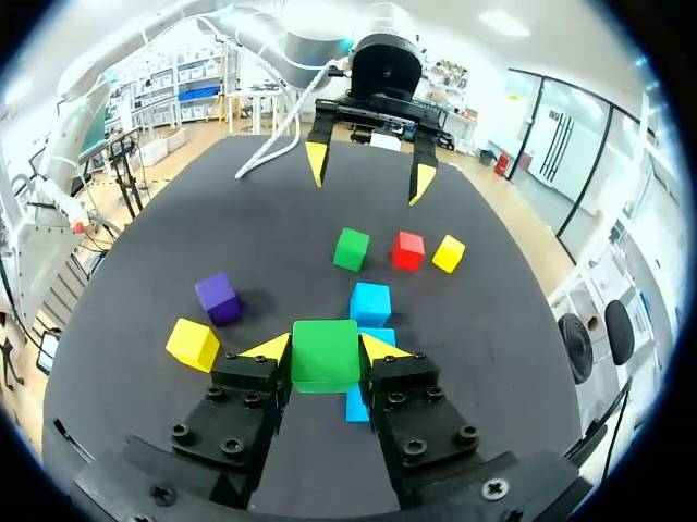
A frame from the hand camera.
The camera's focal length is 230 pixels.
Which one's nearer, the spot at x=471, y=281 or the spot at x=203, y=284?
the spot at x=203, y=284
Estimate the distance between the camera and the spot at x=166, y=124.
312.3 cm
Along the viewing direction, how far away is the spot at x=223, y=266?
22.9 cm
